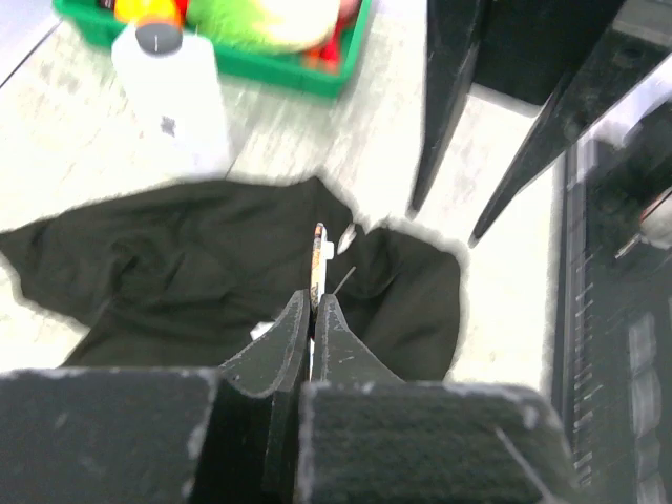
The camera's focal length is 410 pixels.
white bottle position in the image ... (173, 96)
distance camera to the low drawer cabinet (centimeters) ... Not found
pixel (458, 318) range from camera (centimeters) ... 43.0
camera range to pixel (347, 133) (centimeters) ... 53.9
